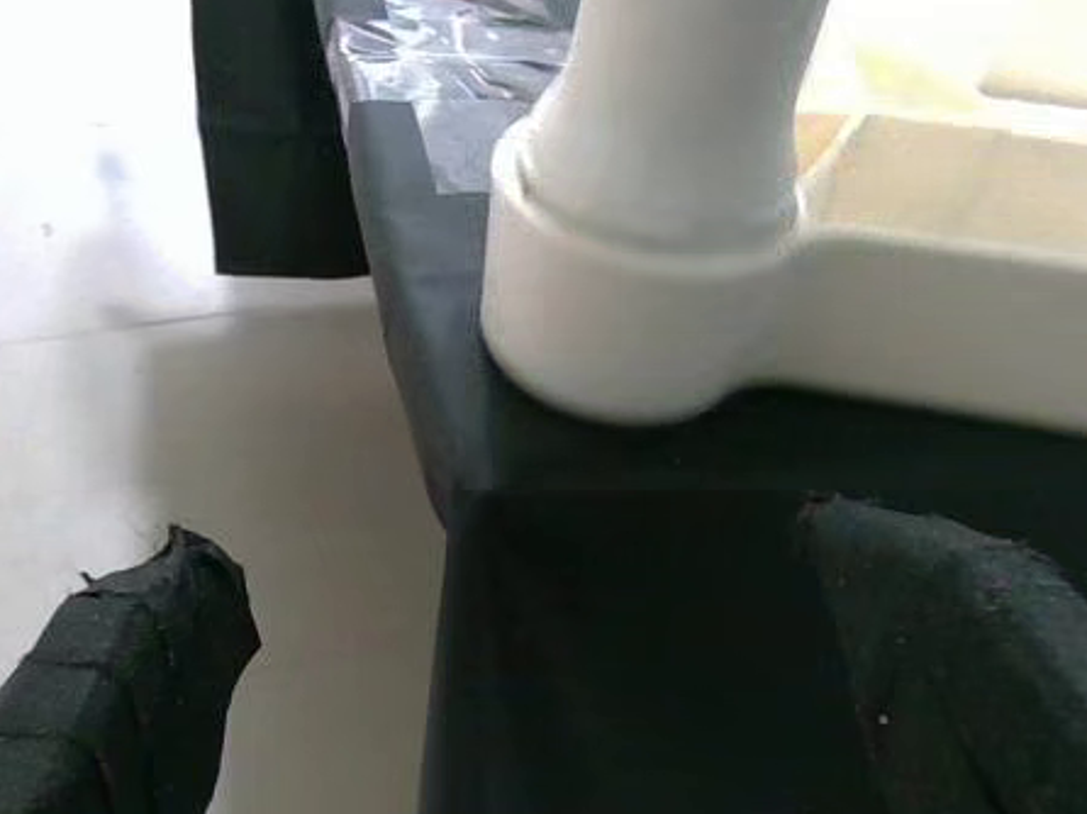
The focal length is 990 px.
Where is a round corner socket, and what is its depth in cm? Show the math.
Location: (615, 330)
Endpoints: (488, 240), (763, 367)
Size in pixels = sqrt((763 - 488)**2 + (367 - 240)**2) = 303 px
True size ~ 5.6 cm
Distance = focal length * true size / size in pixels = 990 * 5.6 / 303 = 18.3 cm
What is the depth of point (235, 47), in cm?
84.5
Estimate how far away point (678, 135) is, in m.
0.154
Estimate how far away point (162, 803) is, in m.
0.080
